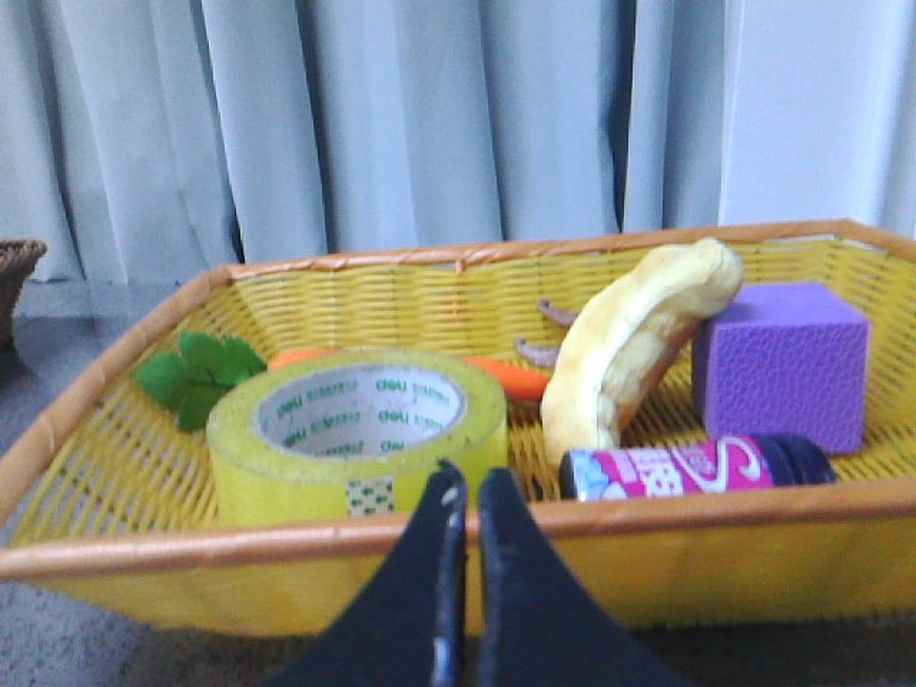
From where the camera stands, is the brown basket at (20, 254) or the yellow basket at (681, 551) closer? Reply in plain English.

Checking the brown basket at (20, 254) against the yellow basket at (681, 551), the one with less depth is the yellow basket.

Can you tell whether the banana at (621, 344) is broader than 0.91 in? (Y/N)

Y

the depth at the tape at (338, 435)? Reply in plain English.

The depth of the tape at (338, 435) is 313 mm.

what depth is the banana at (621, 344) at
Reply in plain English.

The distance between the lens and the banana at (621, 344) is 314 mm.

